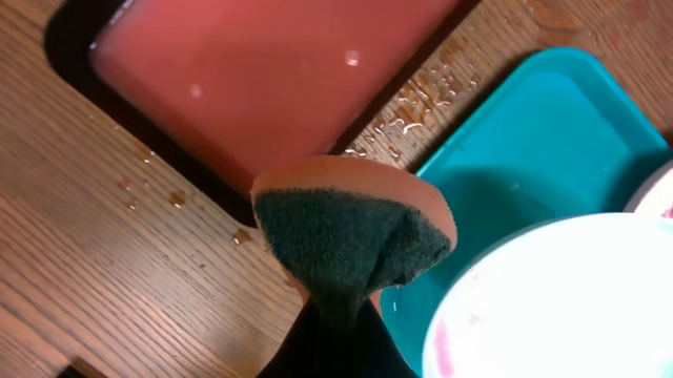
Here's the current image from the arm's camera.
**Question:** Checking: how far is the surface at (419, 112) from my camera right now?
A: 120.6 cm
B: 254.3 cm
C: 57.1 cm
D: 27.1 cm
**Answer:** D

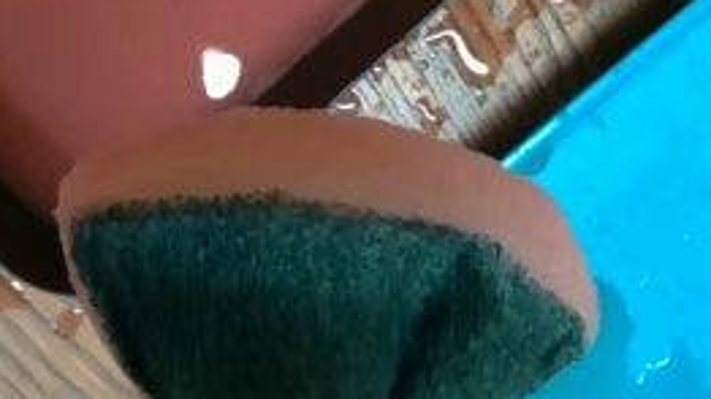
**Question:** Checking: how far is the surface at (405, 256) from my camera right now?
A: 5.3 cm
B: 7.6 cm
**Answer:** B

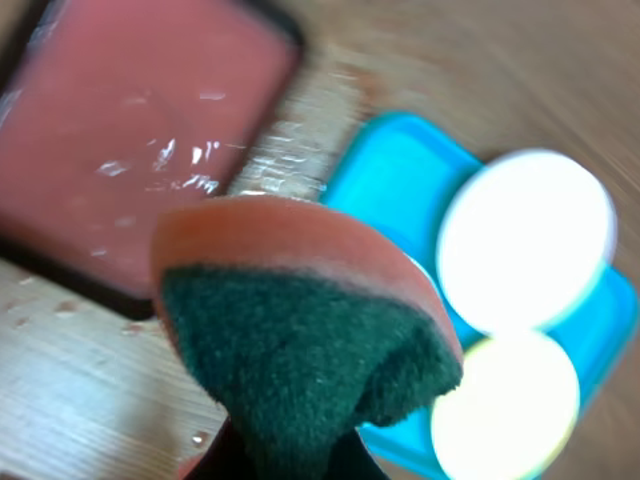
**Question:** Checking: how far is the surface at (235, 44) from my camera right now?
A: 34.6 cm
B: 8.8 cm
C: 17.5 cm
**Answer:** A

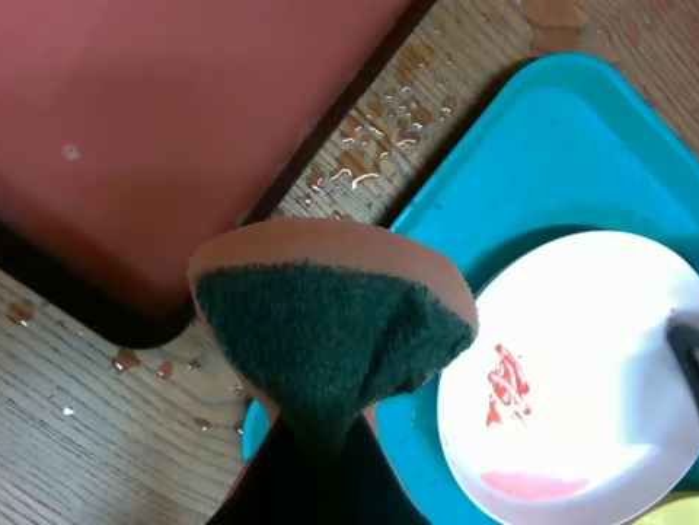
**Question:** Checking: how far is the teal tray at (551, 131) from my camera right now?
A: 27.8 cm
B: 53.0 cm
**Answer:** A

